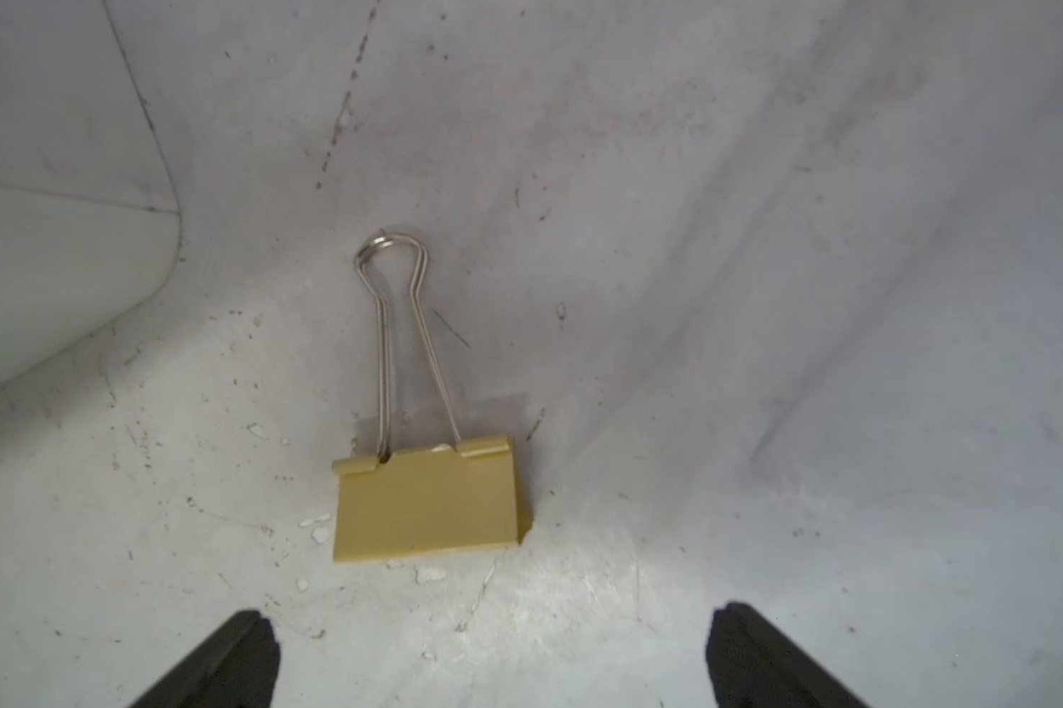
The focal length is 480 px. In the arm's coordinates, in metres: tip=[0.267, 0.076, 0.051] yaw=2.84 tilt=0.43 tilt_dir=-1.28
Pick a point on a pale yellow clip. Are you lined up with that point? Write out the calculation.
Pale yellow clip: pixel (434, 498)
Spot straight below the gripper: (525, 535)
Error right in the image ≈ -0.021 m
Error up in the image ≈ 0.013 m
Image right, in the arm's axes = (cos(yaw), sin(yaw)) = (cos(2.84), sin(2.84)) = (-0.955, 0.297)
Image up, in the arm's axes = (-sin(yaw), cos(yaw)) = (-0.297, -0.955)
Move = error right × image right + error up × image up = -0.021 × (-0.955, 0.297) + 0.013 × (-0.297, -0.955) = (0.016, -0.019) m
Goal = tip + move = (0.267, 0.076) + (0.016, -0.019) = (0.283, 0.057) m
Length of the move = √(0.016² + (-0.019)²) = 0.025 m
Lined up (within 0.02 m)? 0.025 ≥ 0.02, so no
